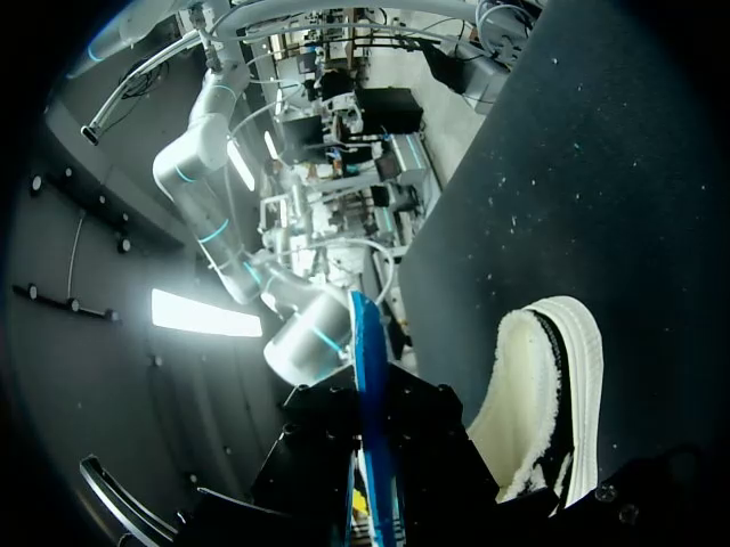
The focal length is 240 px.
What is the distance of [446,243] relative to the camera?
13.40 inches

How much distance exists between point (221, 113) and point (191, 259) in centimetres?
316.8

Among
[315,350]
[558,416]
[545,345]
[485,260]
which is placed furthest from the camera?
[315,350]

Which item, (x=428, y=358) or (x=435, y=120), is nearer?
(x=428, y=358)

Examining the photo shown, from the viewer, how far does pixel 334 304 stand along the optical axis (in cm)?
36.6

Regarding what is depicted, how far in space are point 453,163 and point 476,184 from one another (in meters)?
1.532

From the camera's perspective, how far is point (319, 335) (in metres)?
0.348

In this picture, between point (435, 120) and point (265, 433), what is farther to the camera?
point (265, 433)

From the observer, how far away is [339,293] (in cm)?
38.2

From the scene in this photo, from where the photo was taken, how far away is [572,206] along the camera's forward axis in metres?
0.115

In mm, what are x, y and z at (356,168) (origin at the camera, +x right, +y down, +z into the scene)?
(-152, -1099, 2183)

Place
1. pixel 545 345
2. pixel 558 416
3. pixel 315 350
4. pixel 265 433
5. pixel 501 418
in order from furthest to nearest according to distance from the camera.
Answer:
pixel 265 433, pixel 315 350, pixel 501 418, pixel 545 345, pixel 558 416

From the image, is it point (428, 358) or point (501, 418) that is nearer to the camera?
point (501, 418)

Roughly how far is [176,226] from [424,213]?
9.457 ft

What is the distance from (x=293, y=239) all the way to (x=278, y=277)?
1382 mm

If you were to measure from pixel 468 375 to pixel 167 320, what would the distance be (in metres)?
2.276

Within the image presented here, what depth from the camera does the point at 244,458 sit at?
2.829 metres

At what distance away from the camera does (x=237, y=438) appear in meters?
2.888

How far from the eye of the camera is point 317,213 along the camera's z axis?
13.527 ft

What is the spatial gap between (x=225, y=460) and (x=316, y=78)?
6.367 metres

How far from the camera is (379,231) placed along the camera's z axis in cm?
325.9

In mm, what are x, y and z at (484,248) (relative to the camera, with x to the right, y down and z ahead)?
(123, -34, 244)

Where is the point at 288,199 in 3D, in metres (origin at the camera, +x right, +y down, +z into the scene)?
(-0.718, -0.687, 1.899)
